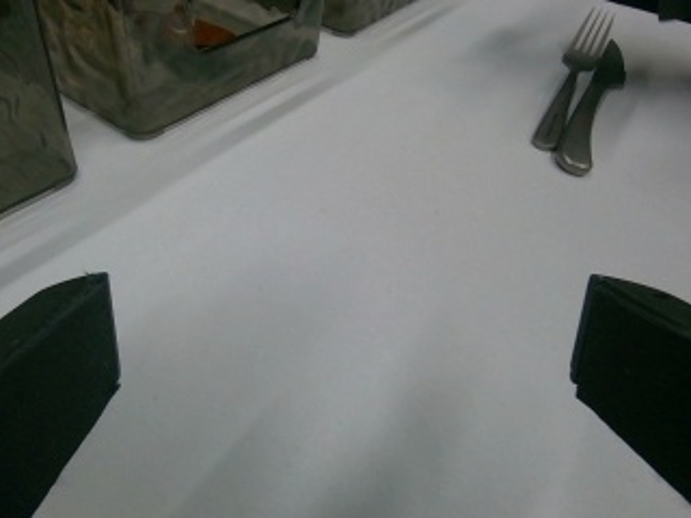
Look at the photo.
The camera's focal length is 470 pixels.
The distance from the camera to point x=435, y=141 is 25.9 cm.
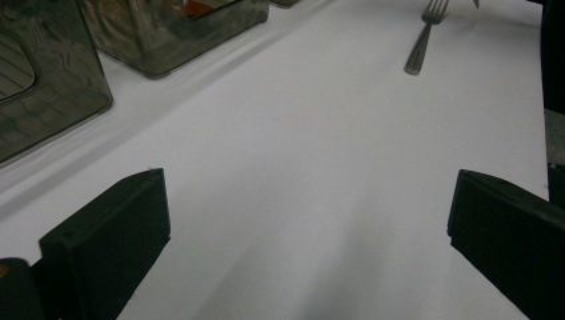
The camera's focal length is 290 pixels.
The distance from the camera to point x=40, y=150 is 16.1 cm.
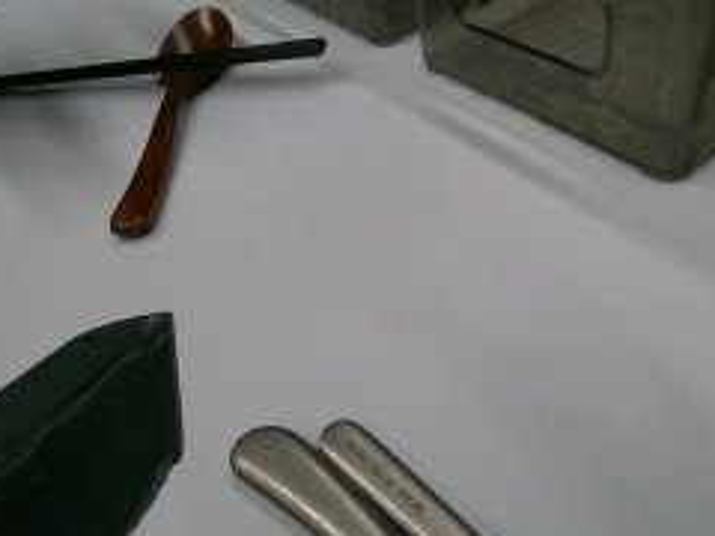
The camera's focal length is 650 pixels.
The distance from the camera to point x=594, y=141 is 24.6 cm.
